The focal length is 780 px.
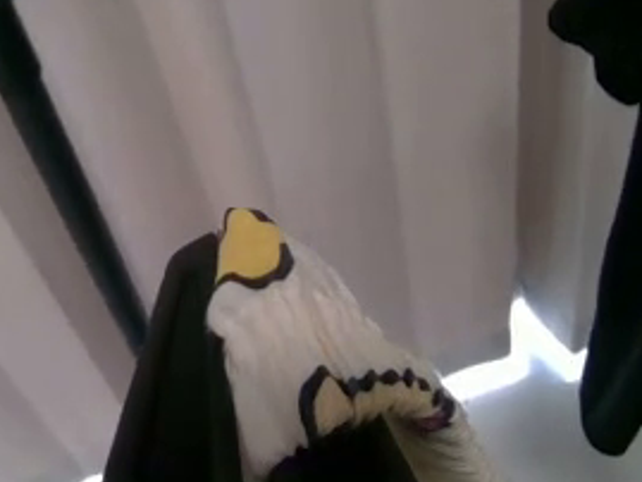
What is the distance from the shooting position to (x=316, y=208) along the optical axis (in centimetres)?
109.2

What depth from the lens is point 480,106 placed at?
1042 mm

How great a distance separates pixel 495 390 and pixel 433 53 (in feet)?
2.22

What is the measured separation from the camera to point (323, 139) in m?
1.01

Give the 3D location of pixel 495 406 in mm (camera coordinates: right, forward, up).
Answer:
(285, 1399, -283)

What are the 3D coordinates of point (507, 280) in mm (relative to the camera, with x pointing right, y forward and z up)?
(282, 1309, -63)

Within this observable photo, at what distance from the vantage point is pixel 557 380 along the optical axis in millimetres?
1416

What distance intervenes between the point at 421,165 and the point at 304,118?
190 mm

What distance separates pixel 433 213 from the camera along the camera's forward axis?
1.15 meters

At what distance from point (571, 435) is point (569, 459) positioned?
4.0 cm

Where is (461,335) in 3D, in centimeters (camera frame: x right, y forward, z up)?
(22.3, 136.0, -15.7)

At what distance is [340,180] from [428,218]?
0.518 feet

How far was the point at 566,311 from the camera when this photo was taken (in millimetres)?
1352

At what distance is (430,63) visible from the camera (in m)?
0.97

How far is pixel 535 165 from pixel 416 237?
7.17 inches

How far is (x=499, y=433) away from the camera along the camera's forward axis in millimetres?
1358

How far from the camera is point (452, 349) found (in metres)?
1.38
